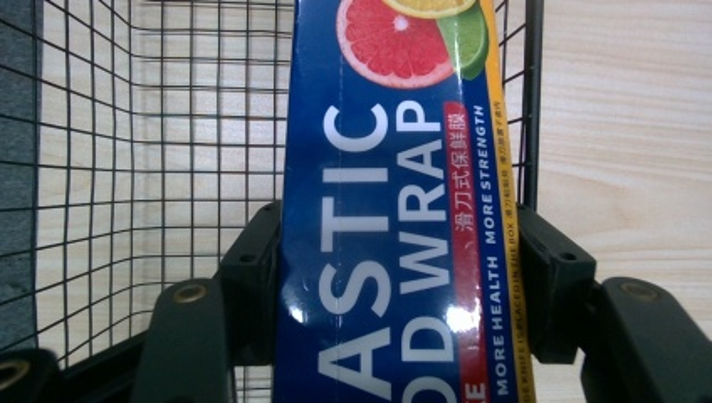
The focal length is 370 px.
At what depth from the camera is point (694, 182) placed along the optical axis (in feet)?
0.64

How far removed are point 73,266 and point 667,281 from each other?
0.30 m

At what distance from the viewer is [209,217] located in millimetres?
175

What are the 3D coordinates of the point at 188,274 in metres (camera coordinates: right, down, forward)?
(-0.081, 0.035, 0.176)

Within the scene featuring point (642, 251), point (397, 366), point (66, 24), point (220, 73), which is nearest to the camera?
point (397, 366)

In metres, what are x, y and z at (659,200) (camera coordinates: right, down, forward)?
(0.162, -0.001, 0.193)

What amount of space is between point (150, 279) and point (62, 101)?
0.297ft

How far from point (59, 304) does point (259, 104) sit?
0.13 m

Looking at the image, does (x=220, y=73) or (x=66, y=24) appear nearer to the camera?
(x=66, y=24)

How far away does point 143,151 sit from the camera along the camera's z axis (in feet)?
0.56

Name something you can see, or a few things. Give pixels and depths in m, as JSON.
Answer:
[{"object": "blue plastic wrap box", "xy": [395, 227], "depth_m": 0.077}]

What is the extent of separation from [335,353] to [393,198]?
0.110 ft

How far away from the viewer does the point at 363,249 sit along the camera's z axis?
7.6cm

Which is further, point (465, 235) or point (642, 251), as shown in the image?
point (642, 251)

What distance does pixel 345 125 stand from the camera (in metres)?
0.08

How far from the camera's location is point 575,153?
189 millimetres

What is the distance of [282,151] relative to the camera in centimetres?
17.7

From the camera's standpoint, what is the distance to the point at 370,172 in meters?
0.08
